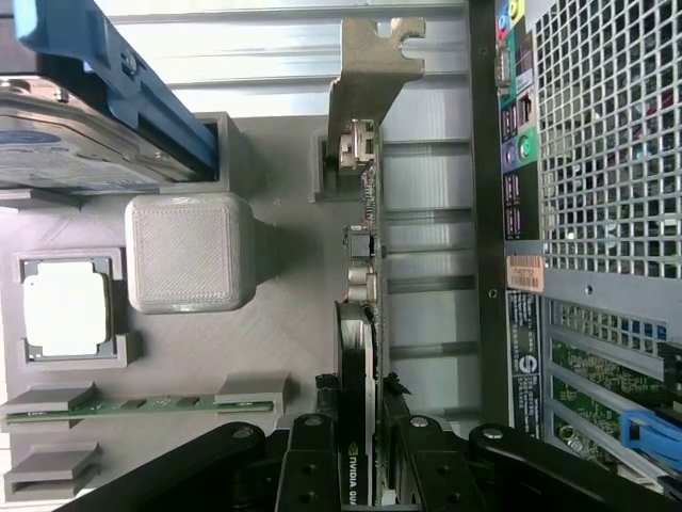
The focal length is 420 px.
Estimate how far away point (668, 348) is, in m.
0.123
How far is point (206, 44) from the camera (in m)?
0.242
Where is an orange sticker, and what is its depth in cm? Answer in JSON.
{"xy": [524, 271], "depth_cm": 21.1}
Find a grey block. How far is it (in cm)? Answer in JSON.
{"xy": [55, 472], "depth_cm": 21.3}
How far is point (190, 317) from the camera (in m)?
0.240
